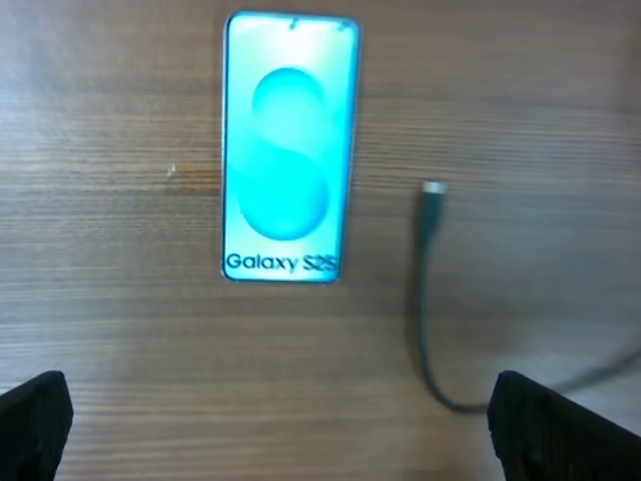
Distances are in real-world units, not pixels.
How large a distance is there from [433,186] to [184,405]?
21.0cm

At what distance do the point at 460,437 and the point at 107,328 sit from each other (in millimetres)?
255

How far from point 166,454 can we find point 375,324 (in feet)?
0.544

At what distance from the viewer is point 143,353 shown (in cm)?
26.1

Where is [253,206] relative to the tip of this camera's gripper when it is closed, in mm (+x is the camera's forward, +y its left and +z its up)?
(150, 30, 53)

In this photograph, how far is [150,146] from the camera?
0.766 feet

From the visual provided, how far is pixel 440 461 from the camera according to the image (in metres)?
0.321

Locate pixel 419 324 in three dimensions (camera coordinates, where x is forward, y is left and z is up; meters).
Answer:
(0.290, -0.064, -0.055)

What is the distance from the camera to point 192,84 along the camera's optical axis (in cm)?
23.0

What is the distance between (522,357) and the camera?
310mm

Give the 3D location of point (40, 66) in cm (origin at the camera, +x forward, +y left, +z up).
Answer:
(21.4, 14.7, 9.2)

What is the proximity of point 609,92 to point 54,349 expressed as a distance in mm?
372

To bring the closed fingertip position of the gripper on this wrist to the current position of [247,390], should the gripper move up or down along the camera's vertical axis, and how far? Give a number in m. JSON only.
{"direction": "down", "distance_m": 0.065}

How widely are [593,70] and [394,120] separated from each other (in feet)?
0.406

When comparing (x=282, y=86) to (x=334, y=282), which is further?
(x=334, y=282)

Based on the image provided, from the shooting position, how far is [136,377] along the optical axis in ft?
0.868

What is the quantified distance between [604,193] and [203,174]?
252mm

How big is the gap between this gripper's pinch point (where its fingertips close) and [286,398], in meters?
0.205

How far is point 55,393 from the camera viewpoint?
84 millimetres

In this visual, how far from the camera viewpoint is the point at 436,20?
0.245 m

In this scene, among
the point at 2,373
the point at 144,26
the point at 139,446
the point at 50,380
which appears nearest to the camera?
the point at 50,380

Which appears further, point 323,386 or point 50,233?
point 323,386

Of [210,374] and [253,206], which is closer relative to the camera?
[253,206]

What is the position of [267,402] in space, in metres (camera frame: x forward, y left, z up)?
(0.285, 0.035, -0.108)

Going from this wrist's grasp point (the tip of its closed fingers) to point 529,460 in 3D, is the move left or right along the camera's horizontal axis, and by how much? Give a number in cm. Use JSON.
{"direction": "right", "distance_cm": 4.9}

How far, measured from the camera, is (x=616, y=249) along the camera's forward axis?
0.989 ft

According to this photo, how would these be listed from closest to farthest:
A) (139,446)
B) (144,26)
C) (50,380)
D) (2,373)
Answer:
(50,380) → (144,26) → (2,373) → (139,446)
